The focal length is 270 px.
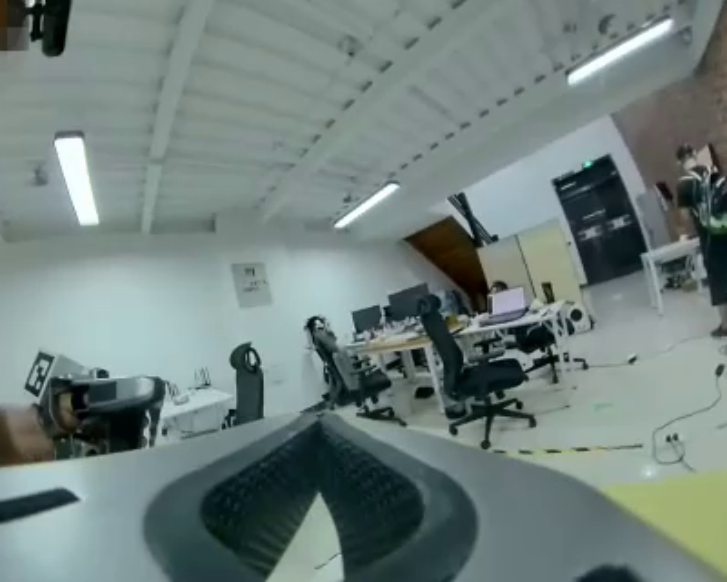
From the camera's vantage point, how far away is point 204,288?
9.980 feet

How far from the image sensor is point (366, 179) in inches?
149.94

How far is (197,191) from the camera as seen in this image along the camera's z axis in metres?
2.714

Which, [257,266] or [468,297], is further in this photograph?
[468,297]

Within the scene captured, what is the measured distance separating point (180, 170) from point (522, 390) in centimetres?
410.6

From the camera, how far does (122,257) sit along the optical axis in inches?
96.83

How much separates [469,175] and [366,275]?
7.881 ft

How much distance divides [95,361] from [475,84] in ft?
16.076

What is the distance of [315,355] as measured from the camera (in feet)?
12.596

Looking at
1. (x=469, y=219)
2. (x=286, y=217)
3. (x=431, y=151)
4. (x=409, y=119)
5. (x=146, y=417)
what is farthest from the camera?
(x=469, y=219)

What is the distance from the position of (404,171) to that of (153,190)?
3.259 m

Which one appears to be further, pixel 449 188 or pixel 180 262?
pixel 449 188

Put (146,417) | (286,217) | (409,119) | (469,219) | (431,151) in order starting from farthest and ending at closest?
(469,219), (286,217), (431,151), (409,119), (146,417)

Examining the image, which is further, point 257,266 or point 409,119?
point 257,266

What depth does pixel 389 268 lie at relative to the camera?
555.1 cm

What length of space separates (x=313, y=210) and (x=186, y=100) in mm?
2837

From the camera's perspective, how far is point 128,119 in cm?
139.1

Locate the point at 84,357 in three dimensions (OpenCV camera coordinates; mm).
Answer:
(-2914, 745, 1966)

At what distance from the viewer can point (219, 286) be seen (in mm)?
3171

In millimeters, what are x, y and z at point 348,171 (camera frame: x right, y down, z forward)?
(-177, -1587, 3468)

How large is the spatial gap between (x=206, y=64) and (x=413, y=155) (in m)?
2.789

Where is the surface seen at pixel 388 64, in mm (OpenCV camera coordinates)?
(261, -1827, 1858)

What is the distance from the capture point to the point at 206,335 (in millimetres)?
2925
